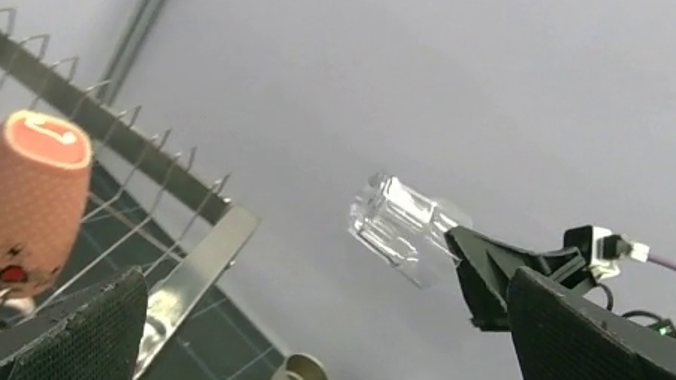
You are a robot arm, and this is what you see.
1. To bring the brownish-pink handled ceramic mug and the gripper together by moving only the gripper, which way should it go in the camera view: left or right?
Left
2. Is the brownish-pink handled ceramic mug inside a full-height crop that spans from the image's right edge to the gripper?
No
